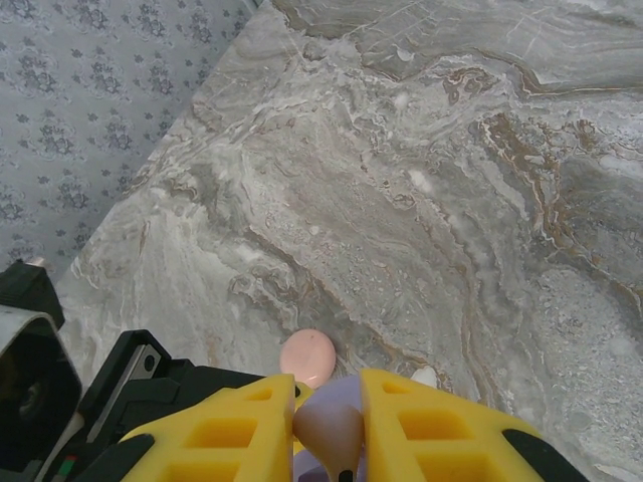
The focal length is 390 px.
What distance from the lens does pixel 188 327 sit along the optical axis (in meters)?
0.416

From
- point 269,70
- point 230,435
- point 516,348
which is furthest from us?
point 269,70

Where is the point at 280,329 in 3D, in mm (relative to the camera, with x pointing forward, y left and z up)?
(365, 40, -83)

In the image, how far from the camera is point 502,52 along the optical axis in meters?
0.388

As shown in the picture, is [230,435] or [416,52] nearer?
[230,435]

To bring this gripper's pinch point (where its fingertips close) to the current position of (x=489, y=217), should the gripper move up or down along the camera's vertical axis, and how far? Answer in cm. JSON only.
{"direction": "up", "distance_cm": 5.5}

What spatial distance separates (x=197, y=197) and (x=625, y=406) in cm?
46.7

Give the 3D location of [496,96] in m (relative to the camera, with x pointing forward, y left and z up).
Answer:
(0.370, -0.164, 0.136)

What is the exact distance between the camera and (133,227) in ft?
1.774

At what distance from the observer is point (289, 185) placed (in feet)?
1.449

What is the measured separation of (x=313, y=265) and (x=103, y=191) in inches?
16.99

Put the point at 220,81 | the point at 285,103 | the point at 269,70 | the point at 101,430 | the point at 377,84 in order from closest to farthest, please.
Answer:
1. the point at 101,430
2. the point at 377,84
3. the point at 285,103
4. the point at 269,70
5. the point at 220,81

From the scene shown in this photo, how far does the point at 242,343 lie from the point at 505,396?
0.231 meters

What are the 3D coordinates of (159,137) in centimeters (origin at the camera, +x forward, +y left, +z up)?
(66.3, 27.9, 17.6)

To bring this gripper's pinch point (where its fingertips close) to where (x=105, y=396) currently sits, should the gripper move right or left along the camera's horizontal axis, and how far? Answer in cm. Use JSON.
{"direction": "left", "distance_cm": 7.4}

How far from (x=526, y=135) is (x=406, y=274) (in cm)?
16.1

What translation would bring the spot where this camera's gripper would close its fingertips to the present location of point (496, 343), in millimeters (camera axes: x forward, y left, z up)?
(186, -123, -39)

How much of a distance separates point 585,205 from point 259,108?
15.70 inches

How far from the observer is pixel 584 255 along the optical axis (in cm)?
27.9

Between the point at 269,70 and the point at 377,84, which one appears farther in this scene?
the point at 269,70

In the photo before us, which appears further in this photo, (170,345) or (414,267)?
(170,345)

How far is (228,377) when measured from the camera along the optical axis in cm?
13.3

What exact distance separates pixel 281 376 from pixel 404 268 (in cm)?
26.1

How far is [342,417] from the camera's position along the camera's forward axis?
0.085m

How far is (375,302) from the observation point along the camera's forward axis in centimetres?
33.5

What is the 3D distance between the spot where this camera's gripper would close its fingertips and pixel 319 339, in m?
0.234

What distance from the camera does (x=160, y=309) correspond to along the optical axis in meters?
0.447
